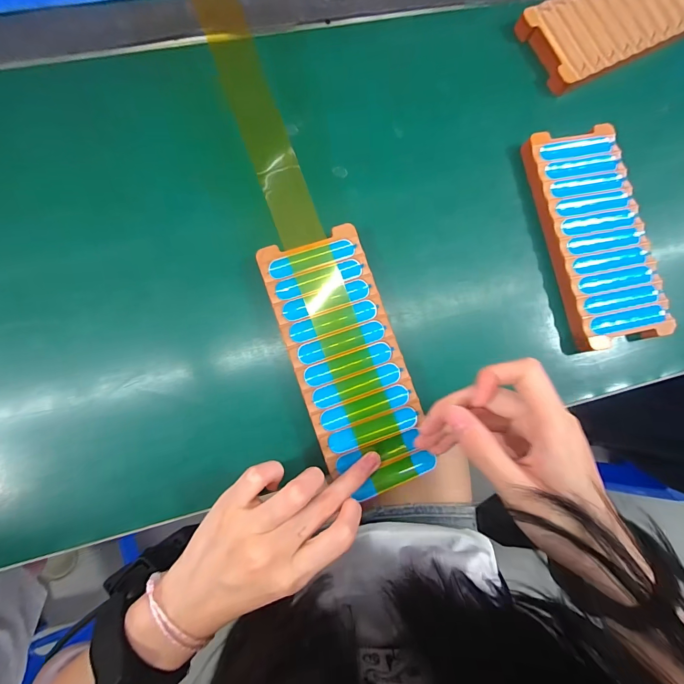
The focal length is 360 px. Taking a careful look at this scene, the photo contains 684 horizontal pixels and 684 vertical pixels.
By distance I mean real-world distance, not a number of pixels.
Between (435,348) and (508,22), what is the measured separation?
0.297m

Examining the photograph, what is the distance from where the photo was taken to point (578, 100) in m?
0.305

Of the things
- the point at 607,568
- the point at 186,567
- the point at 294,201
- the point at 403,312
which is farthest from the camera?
the point at 403,312

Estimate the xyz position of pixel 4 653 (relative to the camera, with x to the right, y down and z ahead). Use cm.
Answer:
(-38.9, 35.8, 41.3)

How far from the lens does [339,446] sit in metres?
0.241

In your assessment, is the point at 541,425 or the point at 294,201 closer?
the point at 541,425

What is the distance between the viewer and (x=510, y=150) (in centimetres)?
29.7

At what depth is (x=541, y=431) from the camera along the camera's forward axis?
0.176 meters

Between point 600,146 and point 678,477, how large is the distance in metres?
0.556

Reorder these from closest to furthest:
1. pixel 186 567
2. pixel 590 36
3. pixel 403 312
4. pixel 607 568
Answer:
pixel 607 568, pixel 186 567, pixel 403 312, pixel 590 36

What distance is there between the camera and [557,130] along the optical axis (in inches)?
12.27

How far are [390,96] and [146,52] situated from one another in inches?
7.59

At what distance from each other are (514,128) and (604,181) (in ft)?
0.279

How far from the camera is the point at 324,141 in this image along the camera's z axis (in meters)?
0.283

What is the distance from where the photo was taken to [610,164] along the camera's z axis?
0.291 metres

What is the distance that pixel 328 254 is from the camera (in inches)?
9.72

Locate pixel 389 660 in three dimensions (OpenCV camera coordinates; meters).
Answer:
(0.040, 0.272, 0.306)

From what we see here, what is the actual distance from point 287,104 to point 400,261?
0.504 ft

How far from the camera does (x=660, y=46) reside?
31.4cm

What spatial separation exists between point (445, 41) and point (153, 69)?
0.240 metres

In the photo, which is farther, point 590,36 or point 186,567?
point 590,36

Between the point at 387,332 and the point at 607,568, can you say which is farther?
the point at 387,332

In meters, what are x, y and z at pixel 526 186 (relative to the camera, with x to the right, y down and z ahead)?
(0.150, -0.127, 0.293)
